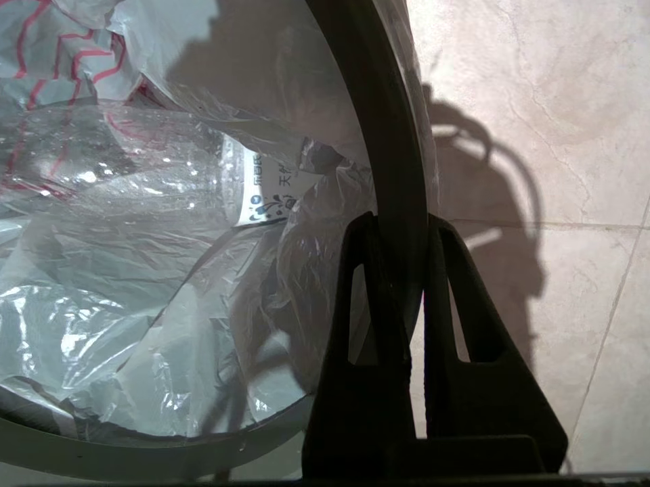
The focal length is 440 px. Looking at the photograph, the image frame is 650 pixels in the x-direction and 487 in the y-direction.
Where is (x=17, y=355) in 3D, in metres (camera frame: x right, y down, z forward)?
(-0.130, 0.048, 0.201)

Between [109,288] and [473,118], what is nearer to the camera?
[109,288]

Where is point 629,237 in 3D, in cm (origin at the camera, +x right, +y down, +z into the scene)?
(32.0, -0.7, 43.2)

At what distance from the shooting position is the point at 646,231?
427 millimetres

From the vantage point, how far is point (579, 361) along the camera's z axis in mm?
505

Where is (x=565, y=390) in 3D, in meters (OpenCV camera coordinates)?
(0.304, 0.186, 0.527)

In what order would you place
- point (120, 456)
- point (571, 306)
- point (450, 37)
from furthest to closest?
point (571, 306) → point (450, 37) → point (120, 456)

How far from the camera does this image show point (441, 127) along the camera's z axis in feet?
1.343

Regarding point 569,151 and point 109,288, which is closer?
point 109,288

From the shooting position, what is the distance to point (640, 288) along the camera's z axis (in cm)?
45.6

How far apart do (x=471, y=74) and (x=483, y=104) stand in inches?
1.16

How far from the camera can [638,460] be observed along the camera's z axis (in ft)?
1.864

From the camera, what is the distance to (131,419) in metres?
0.200

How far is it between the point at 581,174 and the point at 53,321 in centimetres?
43.6

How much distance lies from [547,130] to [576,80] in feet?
0.160

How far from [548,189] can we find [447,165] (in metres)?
0.105

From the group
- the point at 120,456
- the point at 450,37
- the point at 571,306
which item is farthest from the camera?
the point at 571,306

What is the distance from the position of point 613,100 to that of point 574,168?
0.225 ft

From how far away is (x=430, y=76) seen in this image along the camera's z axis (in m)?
0.390

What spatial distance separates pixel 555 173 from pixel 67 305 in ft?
1.345

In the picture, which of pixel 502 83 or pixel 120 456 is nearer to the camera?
pixel 120 456

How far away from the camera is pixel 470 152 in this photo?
0.415 m

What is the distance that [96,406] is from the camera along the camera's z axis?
0.202m
